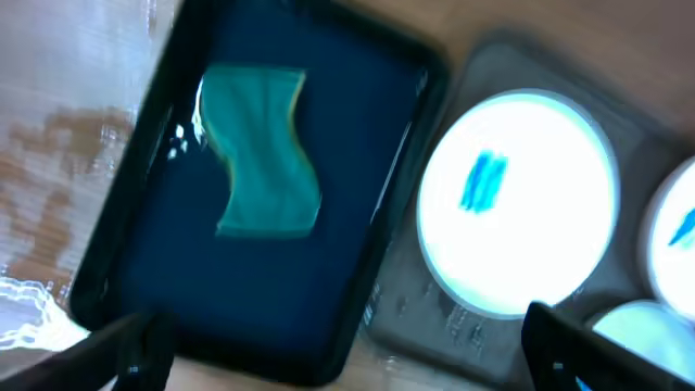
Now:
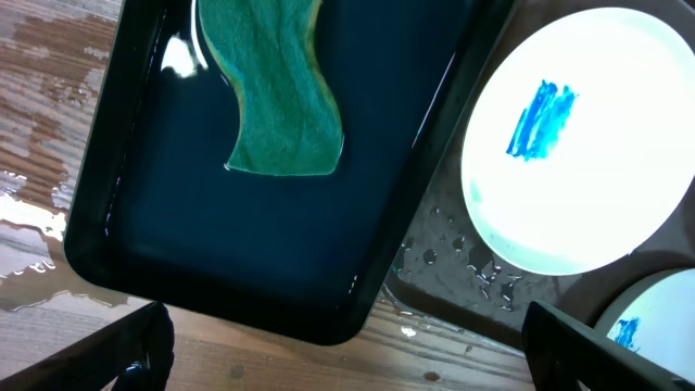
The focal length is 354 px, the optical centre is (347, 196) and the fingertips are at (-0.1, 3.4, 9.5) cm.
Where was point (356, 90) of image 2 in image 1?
[330, 159]
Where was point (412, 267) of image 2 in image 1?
[387, 313]
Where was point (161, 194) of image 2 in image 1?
[158, 254]
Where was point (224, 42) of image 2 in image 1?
[221, 125]
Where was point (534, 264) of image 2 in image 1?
[496, 307]
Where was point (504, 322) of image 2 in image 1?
[476, 363]
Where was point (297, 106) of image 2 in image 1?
[280, 173]
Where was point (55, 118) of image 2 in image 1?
[70, 188]
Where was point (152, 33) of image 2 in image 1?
[162, 120]
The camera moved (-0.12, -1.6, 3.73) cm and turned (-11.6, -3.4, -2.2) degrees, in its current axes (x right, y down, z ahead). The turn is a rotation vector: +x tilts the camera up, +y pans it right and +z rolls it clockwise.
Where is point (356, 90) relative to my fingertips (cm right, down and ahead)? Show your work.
Same point in image 1: (330, 159)
Lens distortion: small
With the camera's turn undone = (330, 159) rotated by (11.6, 3.4, 2.2) degrees = (354, 84)
Disparity in y = 84 − 90 = -6 px, too small to triangulate
Depth ≈ 22.9 cm
Right of the camera = (x − centre x) × depth ÷ focal length = (356 − 347) × 22.9 ÷ 354 = 0.6 cm
Down from the camera = (y − centre y) × depth ÷ focal length = (90 − 196) × 22.9 ÷ 354 = -6.9 cm
Offset = (right, down, depth) − fingertips = (0.6, -6.9, 22.9) − (-0.1, 3.4, 9.5) = (0.7, -10.3, 13.4) cm
Between the fingers? no
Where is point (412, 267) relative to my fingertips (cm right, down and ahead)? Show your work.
Same point in image 1: (387, 313)
Lens distortion: small
With the camera's turn undone = (387, 313) rotated by (11.6, 3.4, 2.2) degrees = (403, 240)
Disparity in y = 240 − 267 = -27 px
Pixels from centre = 240 − 196 = 44 px
Depth = (focal length × move down − pixels from centre × move ahead) ÷ disparity = (354 × (-1.6) − 44 × 3.73) ÷ (-27) = (-566.4 − 164.12) ÷ (-27) = -730.52 ÷ (-27) = 27.1 cm
Right of the camera = (x − centre x) × depth ÷ focal length = (412 − 347) × 27.1 ÷ 354 = 5.0 cm
Down from the camera = (y − centre y) × depth ÷ focal length = (267 − 196) × 27.1 ÷ 354 = 5.4 cm
Offset = (right, down, depth) − fingertips = (5.0, 5.4, 27.1) − (-0.1, 3.4, 9.5) = (5.1, 2.0, 17.6) cm
Between the fingers? no
